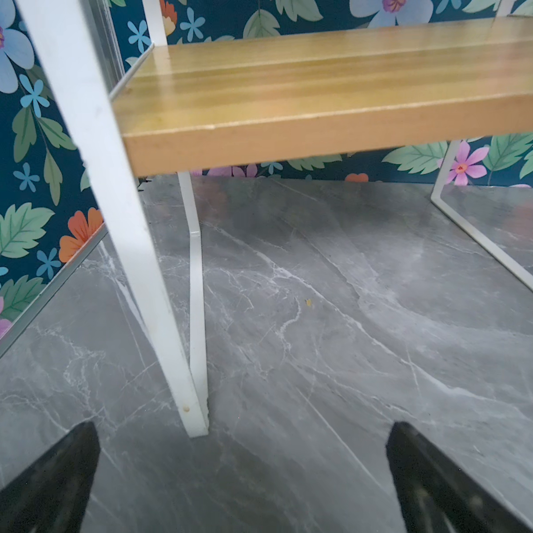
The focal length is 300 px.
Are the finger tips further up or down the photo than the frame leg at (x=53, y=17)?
down
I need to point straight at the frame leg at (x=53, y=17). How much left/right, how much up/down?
0.038 metres left, then 0.104 metres up
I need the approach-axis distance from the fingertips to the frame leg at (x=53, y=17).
0.015 metres
